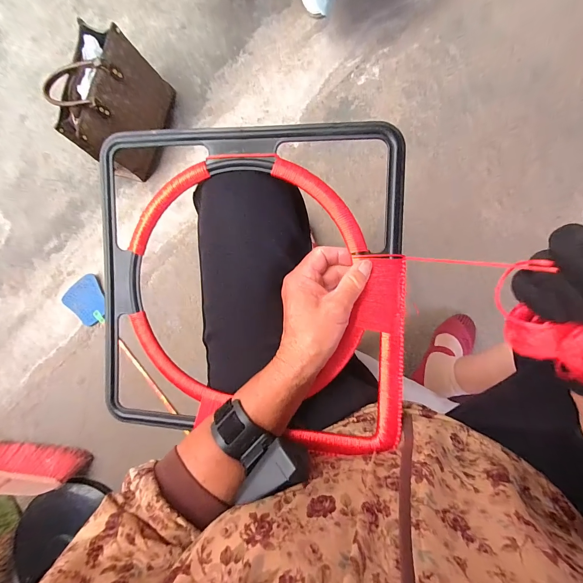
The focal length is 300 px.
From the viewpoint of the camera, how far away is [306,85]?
85.6 centimetres

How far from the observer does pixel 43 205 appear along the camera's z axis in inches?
39.07

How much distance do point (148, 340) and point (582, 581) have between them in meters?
0.381

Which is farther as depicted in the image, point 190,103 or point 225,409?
point 190,103

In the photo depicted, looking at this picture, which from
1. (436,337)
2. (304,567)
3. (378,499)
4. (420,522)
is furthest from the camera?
(436,337)

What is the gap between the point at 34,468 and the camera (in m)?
0.878

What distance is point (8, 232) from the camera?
105.0cm

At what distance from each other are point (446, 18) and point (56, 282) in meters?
1.421

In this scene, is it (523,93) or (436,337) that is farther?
(523,93)

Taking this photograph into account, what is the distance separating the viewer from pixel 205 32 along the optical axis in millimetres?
937

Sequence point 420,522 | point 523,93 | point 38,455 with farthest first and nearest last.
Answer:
point 38,455 > point 523,93 > point 420,522

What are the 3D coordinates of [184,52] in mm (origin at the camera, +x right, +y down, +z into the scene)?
(-341, -757, 946)

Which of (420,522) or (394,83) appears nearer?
(420,522)

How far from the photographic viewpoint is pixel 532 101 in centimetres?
75.6

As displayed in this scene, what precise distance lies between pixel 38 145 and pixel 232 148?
3.596ft

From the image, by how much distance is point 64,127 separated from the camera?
745mm

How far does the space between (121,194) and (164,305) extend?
39.8cm

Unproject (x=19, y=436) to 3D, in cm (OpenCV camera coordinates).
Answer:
(-90.0, 47.9, 98.6)

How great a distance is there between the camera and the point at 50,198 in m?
0.983

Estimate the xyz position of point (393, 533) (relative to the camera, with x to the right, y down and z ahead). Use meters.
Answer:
(0.066, 0.157, 0.193)

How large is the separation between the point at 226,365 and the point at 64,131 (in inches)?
31.78

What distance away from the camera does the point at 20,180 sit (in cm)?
102.4

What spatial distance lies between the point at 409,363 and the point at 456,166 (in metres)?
0.525
